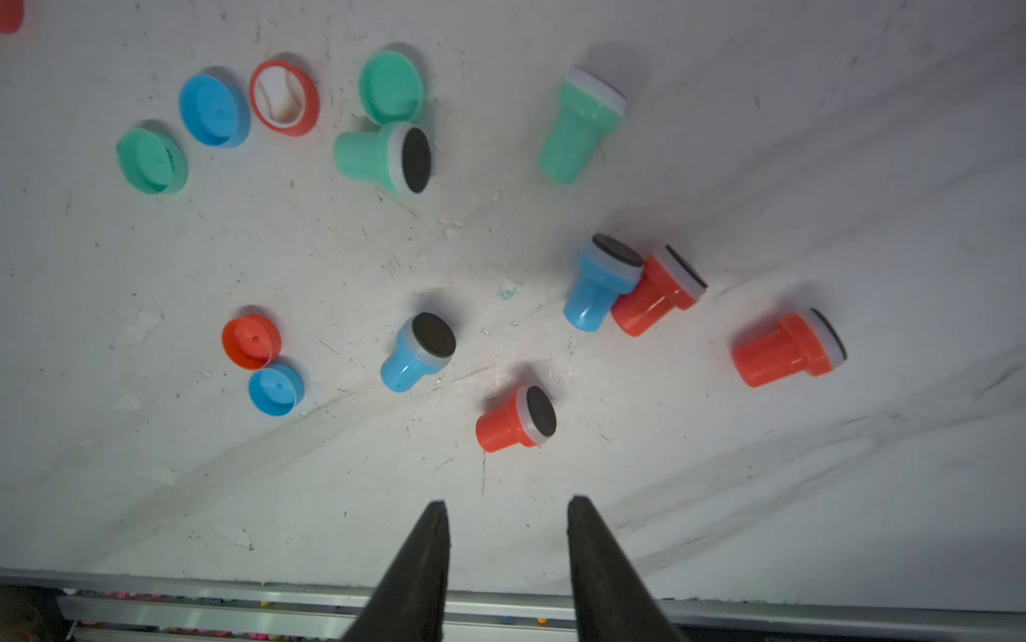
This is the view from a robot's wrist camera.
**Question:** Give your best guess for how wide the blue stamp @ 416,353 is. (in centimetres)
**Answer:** 2.3 cm

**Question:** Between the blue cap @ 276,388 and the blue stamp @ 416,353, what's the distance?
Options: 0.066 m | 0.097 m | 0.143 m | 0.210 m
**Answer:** 0.097 m

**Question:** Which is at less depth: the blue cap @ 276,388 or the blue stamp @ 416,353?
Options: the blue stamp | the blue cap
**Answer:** the blue stamp

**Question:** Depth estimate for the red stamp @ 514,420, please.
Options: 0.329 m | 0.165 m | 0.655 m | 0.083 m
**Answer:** 0.165 m

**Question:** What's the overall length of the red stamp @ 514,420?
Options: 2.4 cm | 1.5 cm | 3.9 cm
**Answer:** 3.9 cm

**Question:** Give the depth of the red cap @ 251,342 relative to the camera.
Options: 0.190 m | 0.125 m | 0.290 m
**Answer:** 0.190 m

